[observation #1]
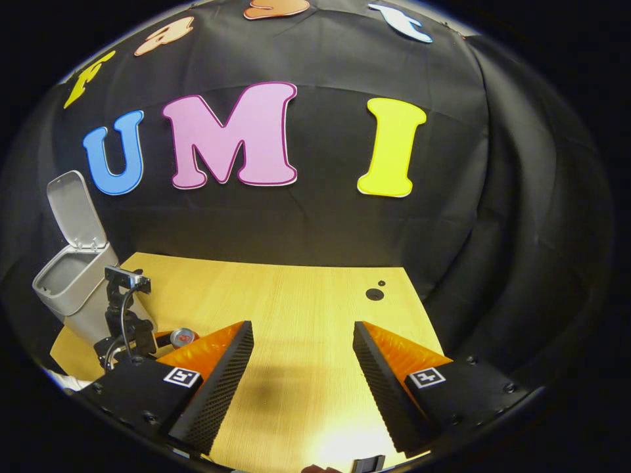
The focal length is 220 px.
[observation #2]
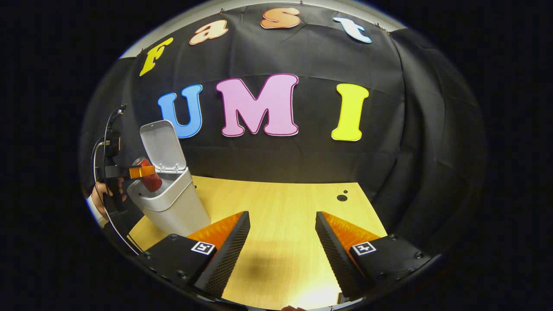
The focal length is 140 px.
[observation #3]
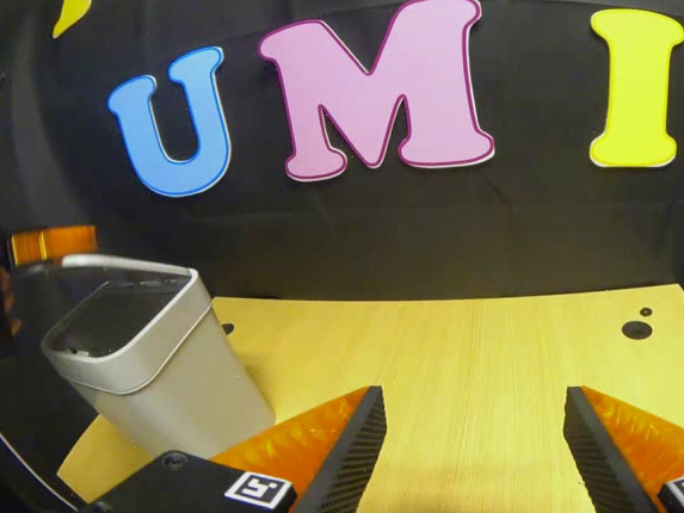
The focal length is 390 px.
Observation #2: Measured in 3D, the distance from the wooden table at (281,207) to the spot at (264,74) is 673 mm.
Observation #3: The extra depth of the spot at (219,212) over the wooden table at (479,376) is 237 mm.
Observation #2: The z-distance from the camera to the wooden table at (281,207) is 600 mm.
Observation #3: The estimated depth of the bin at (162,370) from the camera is 377 mm.
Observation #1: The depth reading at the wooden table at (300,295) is 583 mm.
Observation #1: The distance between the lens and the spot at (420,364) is 79 mm.
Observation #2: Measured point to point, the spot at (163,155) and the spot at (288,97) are 561 mm apart.
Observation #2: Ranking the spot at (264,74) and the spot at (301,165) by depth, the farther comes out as the spot at (301,165).
